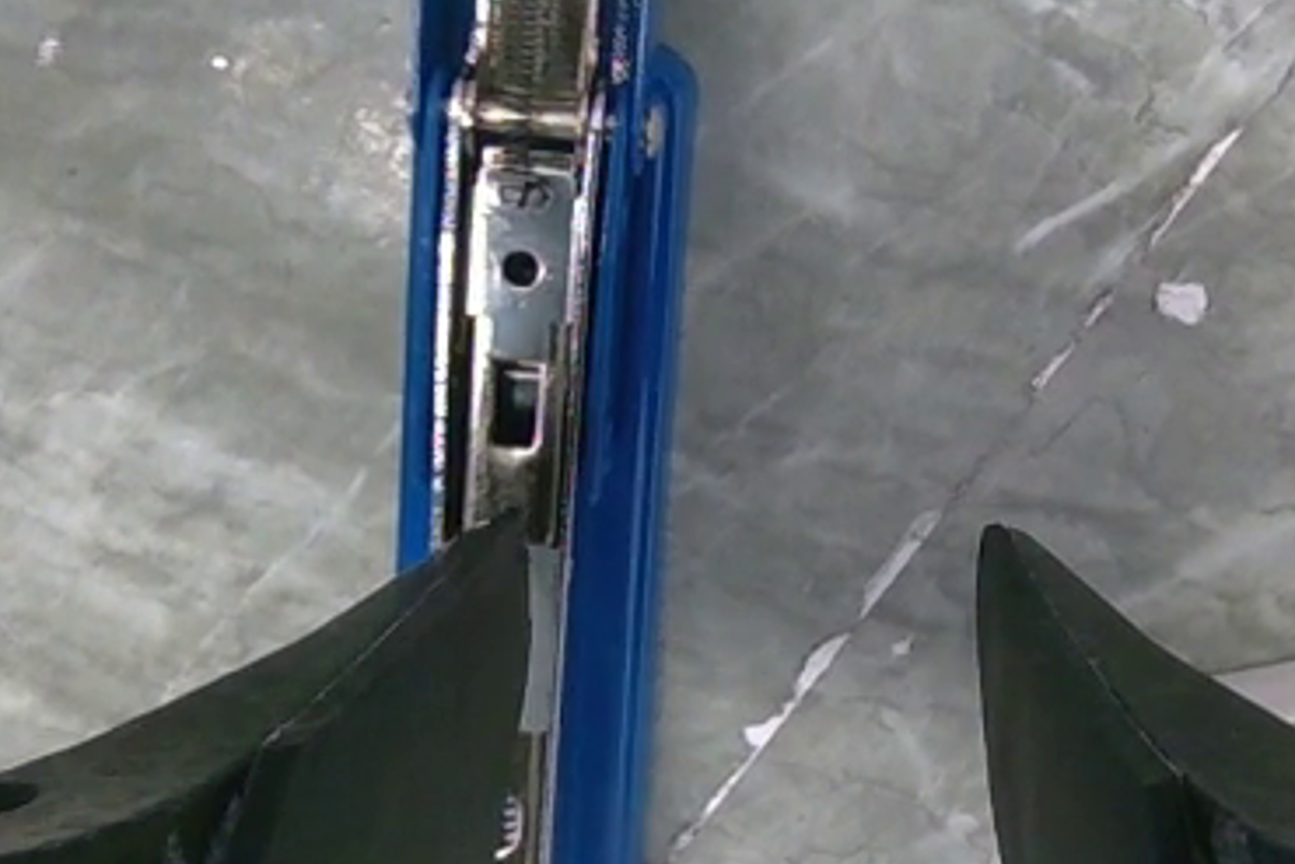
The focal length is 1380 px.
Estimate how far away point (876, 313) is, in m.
0.177
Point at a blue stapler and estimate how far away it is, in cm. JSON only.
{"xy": [547, 103], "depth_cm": 14.0}
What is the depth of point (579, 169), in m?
0.143
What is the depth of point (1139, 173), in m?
0.171
